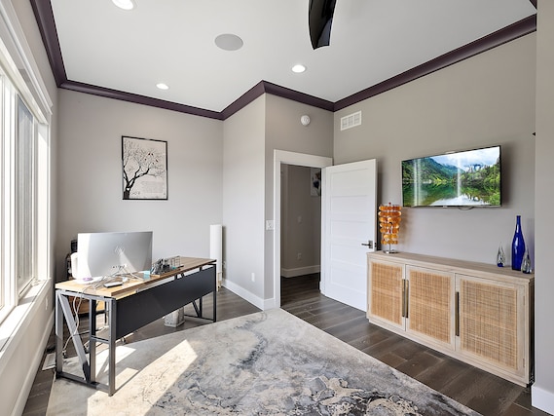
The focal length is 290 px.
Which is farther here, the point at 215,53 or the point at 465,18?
the point at 215,53

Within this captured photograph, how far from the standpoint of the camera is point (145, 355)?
255cm

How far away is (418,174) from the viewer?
3110mm

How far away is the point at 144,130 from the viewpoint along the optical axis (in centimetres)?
419

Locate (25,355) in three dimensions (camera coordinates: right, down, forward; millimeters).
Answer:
(-1743, 1021, 2025)

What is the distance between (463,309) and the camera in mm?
2461

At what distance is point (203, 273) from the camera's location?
318 centimetres

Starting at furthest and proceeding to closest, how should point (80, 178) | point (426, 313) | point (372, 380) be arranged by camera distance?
1. point (80, 178)
2. point (426, 313)
3. point (372, 380)

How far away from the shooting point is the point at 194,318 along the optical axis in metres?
3.38

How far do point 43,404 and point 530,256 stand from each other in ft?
12.5

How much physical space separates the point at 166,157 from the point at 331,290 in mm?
3130

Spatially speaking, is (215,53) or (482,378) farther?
(215,53)

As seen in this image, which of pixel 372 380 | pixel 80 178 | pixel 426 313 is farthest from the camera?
pixel 80 178

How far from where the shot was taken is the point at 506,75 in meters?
2.55

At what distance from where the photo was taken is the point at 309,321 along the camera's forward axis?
3.35m

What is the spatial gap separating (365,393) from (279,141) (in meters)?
2.89

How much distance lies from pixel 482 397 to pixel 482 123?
2.29 meters

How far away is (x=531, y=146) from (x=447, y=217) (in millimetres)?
909

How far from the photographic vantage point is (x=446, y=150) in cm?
299

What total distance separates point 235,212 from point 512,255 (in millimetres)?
3336

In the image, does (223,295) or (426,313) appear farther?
(223,295)

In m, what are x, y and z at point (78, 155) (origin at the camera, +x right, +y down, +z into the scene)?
(-2.56, -0.68, 3.75)

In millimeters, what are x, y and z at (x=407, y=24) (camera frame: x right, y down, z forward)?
(1123, -1575, 2483)
